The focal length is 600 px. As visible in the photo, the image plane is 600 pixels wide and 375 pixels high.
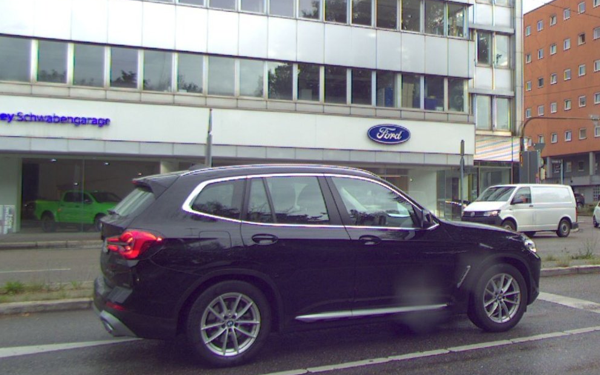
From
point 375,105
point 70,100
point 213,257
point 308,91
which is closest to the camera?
point 213,257

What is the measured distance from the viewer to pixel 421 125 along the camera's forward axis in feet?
89.9

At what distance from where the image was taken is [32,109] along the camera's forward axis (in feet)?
76.2

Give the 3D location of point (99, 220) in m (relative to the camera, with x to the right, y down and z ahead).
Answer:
(-1.50, 0.24, 4.75)

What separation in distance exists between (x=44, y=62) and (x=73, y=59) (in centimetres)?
159

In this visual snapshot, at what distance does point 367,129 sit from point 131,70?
37.6ft

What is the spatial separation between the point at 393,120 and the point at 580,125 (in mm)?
57547

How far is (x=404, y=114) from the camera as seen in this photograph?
27138 millimetres

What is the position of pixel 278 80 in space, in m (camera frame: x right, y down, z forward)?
(-1.09, -5.61, 32.89)

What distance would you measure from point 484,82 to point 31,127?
22.6 meters

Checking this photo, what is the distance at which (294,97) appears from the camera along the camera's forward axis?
2587cm

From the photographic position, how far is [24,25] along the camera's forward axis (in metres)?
23.2

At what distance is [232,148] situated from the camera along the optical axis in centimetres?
2518

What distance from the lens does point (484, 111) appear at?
3322cm

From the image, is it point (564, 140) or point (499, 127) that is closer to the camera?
point (499, 127)

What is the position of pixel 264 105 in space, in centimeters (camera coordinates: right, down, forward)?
(-144, -334, 2549)

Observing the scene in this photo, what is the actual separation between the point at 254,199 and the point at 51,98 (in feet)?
66.7

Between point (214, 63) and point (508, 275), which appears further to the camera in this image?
point (214, 63)

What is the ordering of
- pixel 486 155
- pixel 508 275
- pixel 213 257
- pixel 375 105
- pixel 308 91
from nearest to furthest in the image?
pixel 213 257, pixel 508 275, pixel 375 105, pixel 308 91, pixel 486 155

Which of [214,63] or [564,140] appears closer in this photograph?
[214,63]

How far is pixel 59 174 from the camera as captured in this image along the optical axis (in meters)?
37.5

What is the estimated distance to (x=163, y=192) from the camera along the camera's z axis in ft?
16.4

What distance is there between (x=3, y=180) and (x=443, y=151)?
62.5 feet
